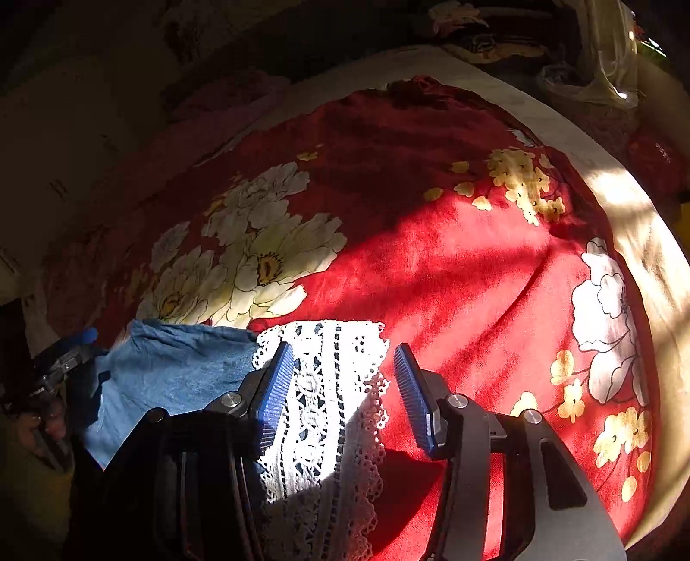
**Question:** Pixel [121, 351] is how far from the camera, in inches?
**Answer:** Around 9.4 in.

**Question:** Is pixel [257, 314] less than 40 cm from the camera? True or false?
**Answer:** True.

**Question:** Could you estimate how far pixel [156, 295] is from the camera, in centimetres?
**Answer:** Around 30.9 cm.

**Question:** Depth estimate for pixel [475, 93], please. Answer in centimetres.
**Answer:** Around 31.7 cm.

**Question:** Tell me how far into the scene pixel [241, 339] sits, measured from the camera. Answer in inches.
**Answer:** Around 7.2 in.

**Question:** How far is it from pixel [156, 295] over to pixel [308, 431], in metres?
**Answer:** Around 0.323 m.

